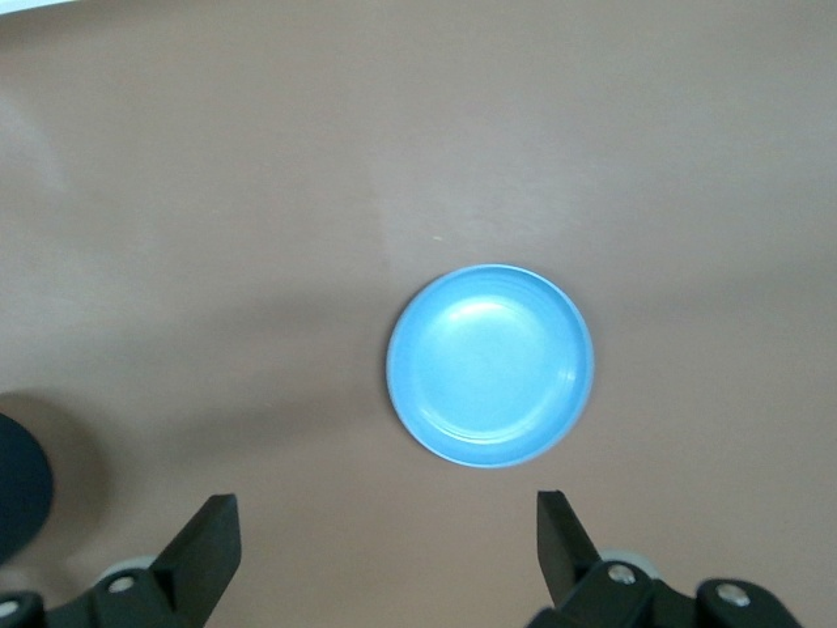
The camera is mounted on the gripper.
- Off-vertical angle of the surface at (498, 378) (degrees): 87
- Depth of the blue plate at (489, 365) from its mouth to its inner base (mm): 17
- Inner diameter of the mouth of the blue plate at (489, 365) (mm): 187
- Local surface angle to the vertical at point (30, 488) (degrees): 1
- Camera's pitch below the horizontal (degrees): 83
